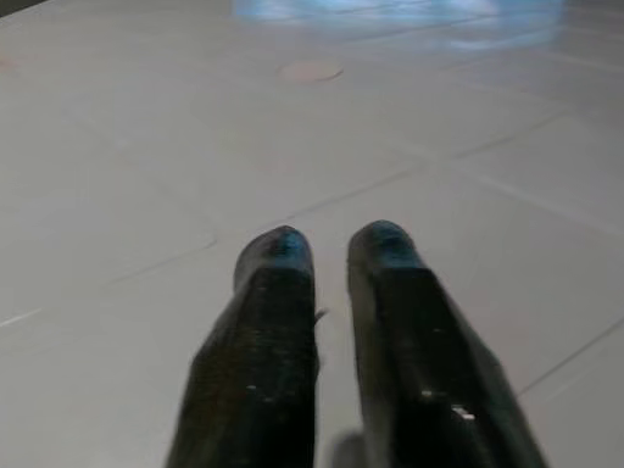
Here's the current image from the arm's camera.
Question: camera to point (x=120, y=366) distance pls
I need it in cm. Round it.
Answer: Somewhere near 15 cm.

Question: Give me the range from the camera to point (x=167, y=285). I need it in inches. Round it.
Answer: About 7 in.

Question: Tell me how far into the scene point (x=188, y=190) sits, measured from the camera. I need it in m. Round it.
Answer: 0.23 m from the camera.

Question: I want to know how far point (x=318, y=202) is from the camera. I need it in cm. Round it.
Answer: Its depth is about 22 cm.

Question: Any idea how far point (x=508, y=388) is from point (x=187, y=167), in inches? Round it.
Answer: Best guess: 8 in.

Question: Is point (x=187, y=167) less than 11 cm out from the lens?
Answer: no

